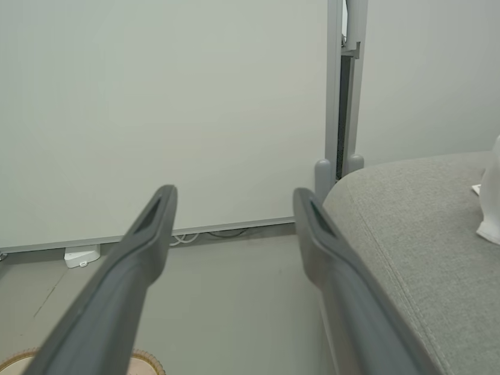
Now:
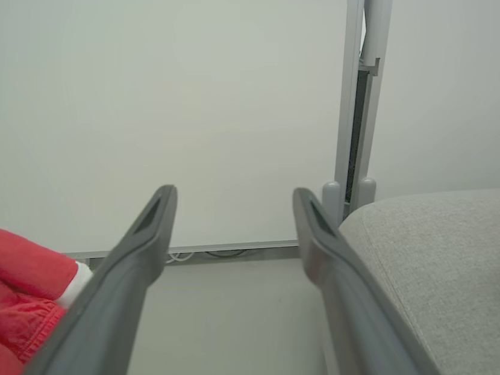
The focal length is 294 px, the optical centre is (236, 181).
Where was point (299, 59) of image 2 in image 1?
[286, 47]
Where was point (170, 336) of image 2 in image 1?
[181, 309]
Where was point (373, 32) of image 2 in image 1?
[353, 17]
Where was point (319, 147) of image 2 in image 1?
[309, 128]
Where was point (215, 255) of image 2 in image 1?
[218, 237]
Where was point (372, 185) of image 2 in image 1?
[360, 160]
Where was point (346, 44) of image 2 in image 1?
[328, 31]
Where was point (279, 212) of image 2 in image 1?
[276, 192]
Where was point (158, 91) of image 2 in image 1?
[158, 82]
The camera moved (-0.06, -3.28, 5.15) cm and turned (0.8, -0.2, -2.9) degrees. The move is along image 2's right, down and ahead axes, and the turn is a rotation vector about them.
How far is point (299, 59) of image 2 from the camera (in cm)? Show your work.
Same point in image 1: (286, 47)
Lens distortion: small
With the camera's turn undone = (286, 47) rotated by (-0.8, 0.2, 2.9) degrees = (293, 55)
Shift in x = 293 − 299 = -6 px, too small to triangulate
Depth ≈ 55.2 cm
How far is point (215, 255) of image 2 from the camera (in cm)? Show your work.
Same point in image 1: (218, 237)
Lens distortion: small
With the camera's turn undone = (218, 237) rotated by (-0.8, 0.2, 2.9) degrees = (216, 240)
Shift in y = 240 − 255 = -15 px
Pixels from centre = 240 − 181 = 59 px
Depth = (focal length × move down − pixels from centre × move ahead) / shift = (294 × (-3.28) − 59 × 5.15) / (-15) = (-964.32 − 303.85) / (-15) = -1268.17 / (-15) = 84.5 cm
